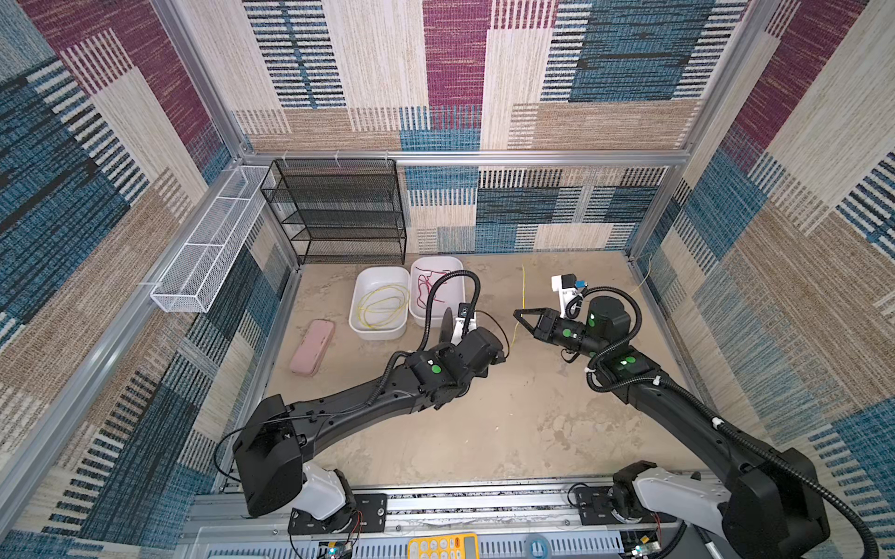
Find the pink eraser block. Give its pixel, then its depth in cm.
(308, 357), 95.5 cm
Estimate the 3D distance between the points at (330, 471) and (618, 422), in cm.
67.1
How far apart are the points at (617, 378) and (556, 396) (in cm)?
33.9
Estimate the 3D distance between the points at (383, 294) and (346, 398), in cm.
61.6
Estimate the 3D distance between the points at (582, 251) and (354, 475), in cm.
101.2
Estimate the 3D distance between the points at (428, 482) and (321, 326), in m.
0.517
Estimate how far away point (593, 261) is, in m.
1.239
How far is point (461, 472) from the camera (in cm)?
79.6
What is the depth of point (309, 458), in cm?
44.3
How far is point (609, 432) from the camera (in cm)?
85.2
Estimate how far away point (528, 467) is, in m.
0.803
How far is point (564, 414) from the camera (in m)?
0.881
